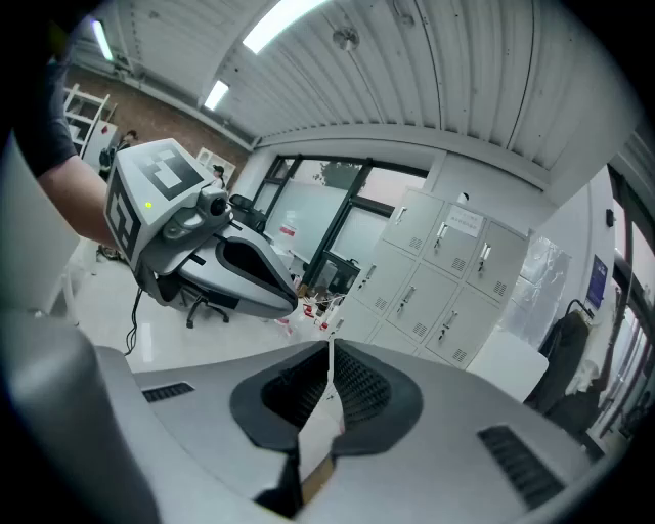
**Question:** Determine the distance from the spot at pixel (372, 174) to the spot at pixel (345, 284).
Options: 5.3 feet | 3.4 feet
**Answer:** 5.3 feet

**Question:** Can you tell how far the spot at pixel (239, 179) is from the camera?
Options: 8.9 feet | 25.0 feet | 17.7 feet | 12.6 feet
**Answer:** 12.6 feet

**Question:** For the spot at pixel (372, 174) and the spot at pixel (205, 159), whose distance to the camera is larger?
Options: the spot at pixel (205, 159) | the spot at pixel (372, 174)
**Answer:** the spot at pixel (205, 159)

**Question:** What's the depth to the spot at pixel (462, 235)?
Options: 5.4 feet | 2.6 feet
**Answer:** 2.6 feet

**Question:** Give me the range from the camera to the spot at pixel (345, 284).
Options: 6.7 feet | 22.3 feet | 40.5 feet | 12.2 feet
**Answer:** 6.7 feet

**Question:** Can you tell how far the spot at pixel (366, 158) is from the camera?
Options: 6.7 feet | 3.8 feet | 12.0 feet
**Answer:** 6.7 feet

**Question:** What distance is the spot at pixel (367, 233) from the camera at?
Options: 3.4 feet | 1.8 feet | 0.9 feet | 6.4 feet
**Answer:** 6.4 feet

